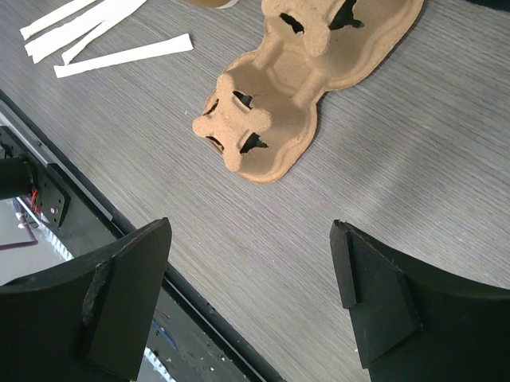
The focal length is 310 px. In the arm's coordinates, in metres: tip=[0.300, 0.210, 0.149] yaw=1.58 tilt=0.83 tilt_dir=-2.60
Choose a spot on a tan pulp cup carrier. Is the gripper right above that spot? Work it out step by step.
Tan pulp cup carrier: pixel (321, 45)
Going straight down, the gripper lands at: (330, 186)
Offset right in the image ≈ 0.006 m (as if seen from straight overhead; perspective puts the point's pixel left of the landing spot)
Offset up in the image ≈ 0.099 m
Image right, in the arm's axes = (cos(yaw), sin(yaw)) = (cos(1.58), sin(1.58)) = (-0.009, 1.000)
Image up, in the arm's axes = (-sin(yaw), cos(yaw)) = (-1.000, -0.009)
Move = offset right × image right + offset up × image up = 0.006 × (-0.009, 1.000) + 0.099 × (-1.000, -0.009) = (-0.099, 0.005) m
New position = tip + move = (0.300, 0.210) + (-0.099, 0.005) = (0.201, 0.215) m
Distance to move = √((-0.099)² + 0.005²) = 0.099 m
Lined up (within 0.02 m)? 0.099 ≥ 0.02, so no
